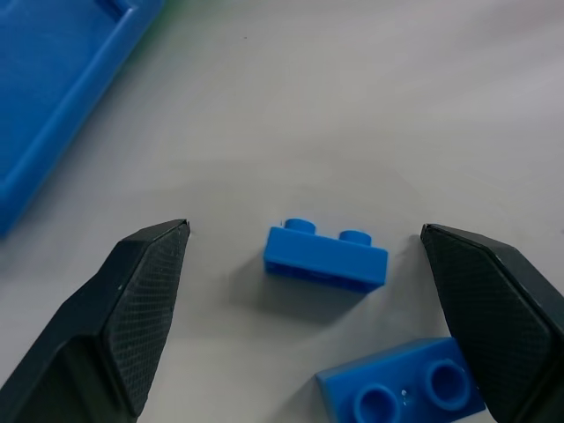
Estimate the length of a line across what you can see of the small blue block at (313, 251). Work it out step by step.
True span ≈ 3.1 cm
Edge pixels: (267, 241), (386, 267)
Span in the image = √((386 − 267)² + (267 − 241)²) = 122 px
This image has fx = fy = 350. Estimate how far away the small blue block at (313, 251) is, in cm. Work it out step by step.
Depth = focal length × true span / span in the image = 350 × 3.1 / 122 = 8.9 cm
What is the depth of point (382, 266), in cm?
8.8
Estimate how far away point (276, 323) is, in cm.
9.7
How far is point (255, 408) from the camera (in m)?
0.089
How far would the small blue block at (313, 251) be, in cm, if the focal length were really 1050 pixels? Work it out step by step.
Depth = focal length × true span / span in the image = 1050 × 3.1 / 122 = 26.7 cm
